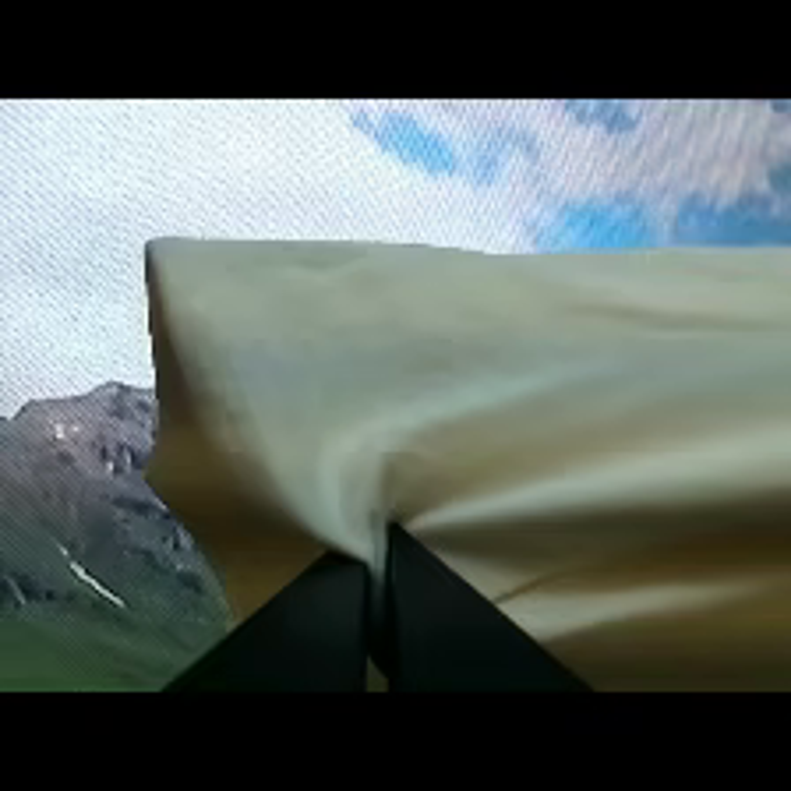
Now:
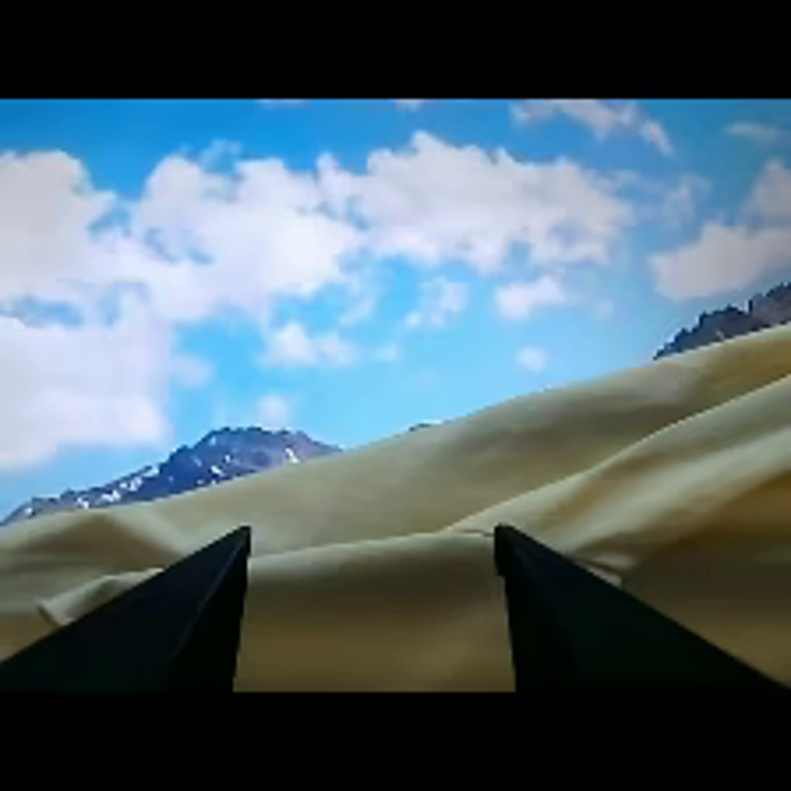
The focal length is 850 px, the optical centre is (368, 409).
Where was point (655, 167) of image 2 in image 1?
out of view
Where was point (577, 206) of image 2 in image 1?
out of view
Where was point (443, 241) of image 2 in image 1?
out of view
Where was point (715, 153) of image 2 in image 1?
out of view
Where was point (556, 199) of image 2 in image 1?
out of view
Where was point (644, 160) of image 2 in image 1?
out of view
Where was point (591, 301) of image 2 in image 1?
out of view
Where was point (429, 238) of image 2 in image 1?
out of view
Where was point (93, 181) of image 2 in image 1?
out of view
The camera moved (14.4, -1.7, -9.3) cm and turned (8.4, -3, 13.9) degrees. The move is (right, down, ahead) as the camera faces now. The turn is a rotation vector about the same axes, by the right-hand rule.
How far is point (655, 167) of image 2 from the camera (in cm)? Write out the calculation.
In image 1: out of view, so can't triangulate
Depth ≈ 39.3 cm
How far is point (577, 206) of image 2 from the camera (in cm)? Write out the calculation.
In image 1: out of view, so can't triangulate
Depth ≈ 39.2 cm
